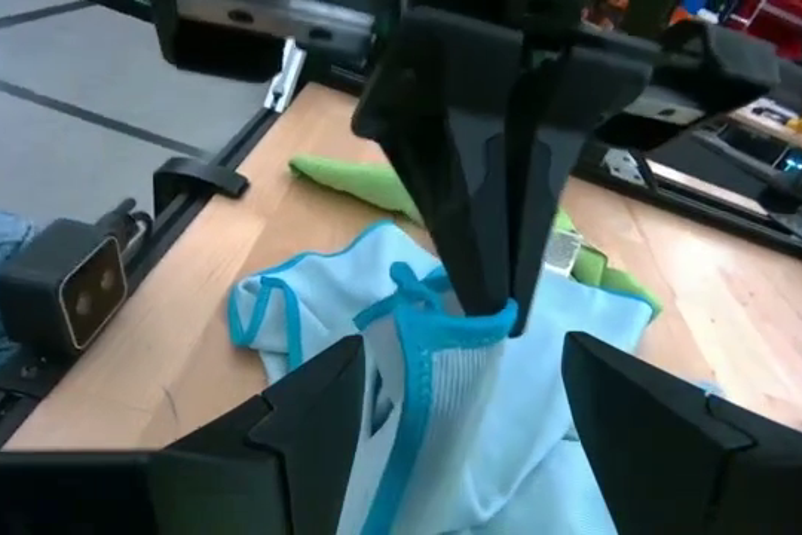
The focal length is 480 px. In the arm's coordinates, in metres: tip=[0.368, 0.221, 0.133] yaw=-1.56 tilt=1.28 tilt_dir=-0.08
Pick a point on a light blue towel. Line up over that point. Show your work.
Light blue towel: pixel (444, 388)
Where the gripper would land: (463, 353)
Gap right in the picture ~ -0.002 m
Gap up in the picture ~ -0.004 m
Picture right, in the arm's axes = (cos(yaw), sin(yaw)) = (cos(-1.56), sin(-1.56)) = (0.011, -1.000)
Picture up, in the arm's axes = (-sin(yaw), cos(yaw)) = (1.000, 0.011)
Move = gap right * picture right + gap up * picture up = -0.002 * (0.011, -1.000) + (-0.004) * (1.000, 0.011) = (-0.004, 0.002) m
Target = tip + move = (0.368, 0.221) + (-0.004, 0.002) = (0.364, 0.223) m
Distance to move = sqrt((-0.004)**2 + 0.002**2) = 0.004 m
Lined up before moving (within 0.02 m)? 0.004 < 0.02, so yes
